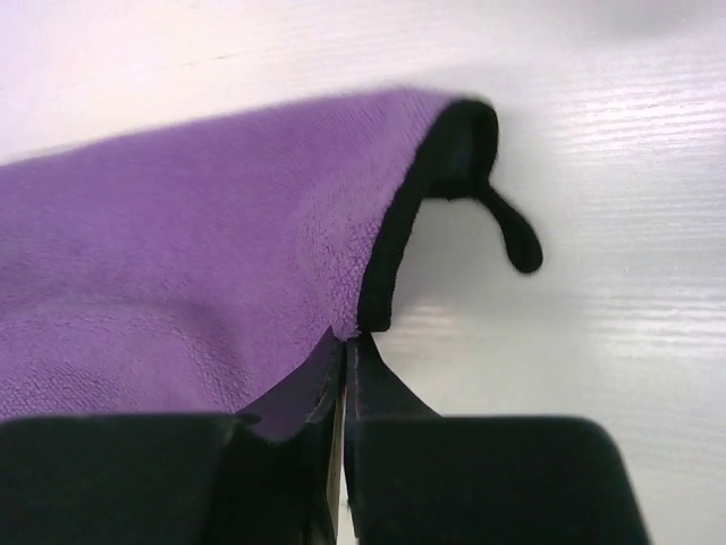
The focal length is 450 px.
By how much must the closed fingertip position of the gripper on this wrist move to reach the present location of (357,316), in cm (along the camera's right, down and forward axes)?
(0.3, -0.6, -0.4)

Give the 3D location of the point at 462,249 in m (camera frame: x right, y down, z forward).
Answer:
(0.043, -0.012, 0.198)

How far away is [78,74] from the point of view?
241 mm

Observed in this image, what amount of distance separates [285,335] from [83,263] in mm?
121

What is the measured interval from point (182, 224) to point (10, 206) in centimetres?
10.5

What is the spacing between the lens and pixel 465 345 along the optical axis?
0.678ft

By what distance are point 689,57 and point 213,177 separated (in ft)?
0.654

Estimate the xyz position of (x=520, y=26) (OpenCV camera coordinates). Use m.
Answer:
(0.060, -0.097, 0.172)

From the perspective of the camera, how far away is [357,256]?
0.158 m

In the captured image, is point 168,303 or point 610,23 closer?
point 610,23

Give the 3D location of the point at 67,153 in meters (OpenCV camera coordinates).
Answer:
(-0.162, -0.066, 0.241)

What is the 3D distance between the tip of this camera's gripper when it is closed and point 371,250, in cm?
3.0

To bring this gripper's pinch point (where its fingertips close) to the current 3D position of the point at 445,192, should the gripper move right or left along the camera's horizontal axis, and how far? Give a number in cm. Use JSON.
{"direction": "right", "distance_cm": 3.9}

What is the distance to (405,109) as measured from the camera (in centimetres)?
18.0

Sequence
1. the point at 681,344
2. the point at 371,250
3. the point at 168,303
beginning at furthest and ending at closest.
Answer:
the point at 168,303, the point at 681,344, the point at 371,250

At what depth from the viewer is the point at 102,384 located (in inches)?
8.54

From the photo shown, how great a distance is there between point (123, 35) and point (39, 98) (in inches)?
2.77

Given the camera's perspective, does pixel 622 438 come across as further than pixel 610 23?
Yes

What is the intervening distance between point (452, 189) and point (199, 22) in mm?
146

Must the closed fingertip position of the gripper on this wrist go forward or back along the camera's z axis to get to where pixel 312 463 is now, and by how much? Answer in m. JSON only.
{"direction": "back", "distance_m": 0.097}

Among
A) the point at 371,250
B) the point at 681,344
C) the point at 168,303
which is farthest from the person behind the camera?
the point at 168,303

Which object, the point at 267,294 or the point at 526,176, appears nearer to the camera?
the point at 526,176

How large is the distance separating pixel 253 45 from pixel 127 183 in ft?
0.308

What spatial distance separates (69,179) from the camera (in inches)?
9.27

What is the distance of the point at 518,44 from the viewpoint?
17.4cm

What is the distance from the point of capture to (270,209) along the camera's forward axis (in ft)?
0.675

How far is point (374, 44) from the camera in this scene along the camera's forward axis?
0.625ft
